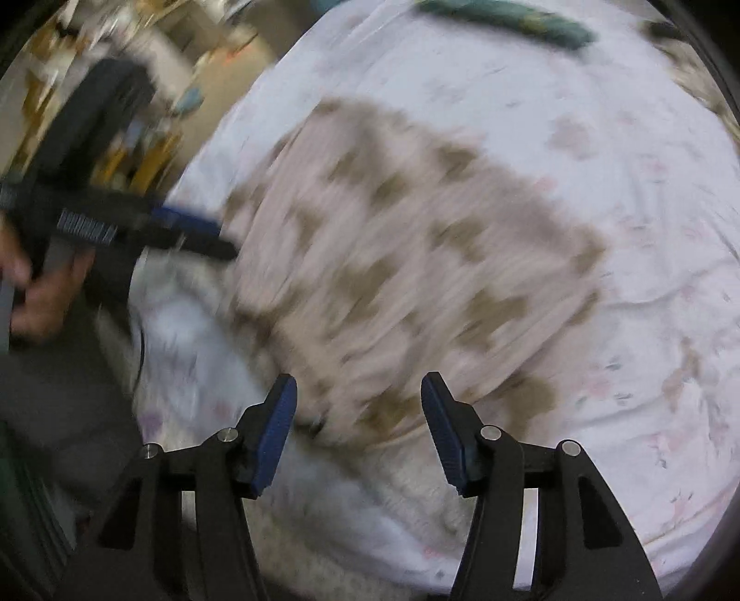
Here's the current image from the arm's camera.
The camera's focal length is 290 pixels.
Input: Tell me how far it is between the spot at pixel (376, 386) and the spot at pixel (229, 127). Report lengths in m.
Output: Somewhere around 0.36 m.
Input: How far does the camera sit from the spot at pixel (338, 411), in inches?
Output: Around 7 in.
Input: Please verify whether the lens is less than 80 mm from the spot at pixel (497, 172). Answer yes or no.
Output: No
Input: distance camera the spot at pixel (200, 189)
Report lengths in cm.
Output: It's 28 cm away.
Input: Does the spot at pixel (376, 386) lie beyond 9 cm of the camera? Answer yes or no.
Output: Yes
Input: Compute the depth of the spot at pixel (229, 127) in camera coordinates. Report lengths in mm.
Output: 296 mm or so.
